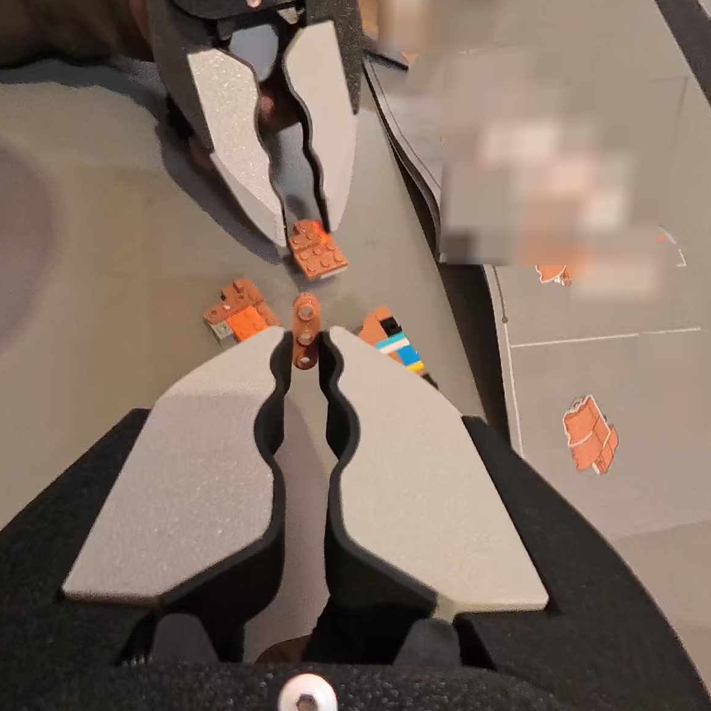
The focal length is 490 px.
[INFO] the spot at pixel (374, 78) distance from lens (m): 0.353
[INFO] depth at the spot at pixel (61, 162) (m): 0.274
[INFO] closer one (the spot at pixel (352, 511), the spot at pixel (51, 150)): spot at pixel (352, 511)
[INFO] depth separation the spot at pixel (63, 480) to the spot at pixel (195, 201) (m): 0.208
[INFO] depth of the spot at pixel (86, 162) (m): 0.278
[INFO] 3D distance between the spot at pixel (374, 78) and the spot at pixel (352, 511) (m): 0.354
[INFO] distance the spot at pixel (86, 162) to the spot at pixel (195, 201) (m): 0.069
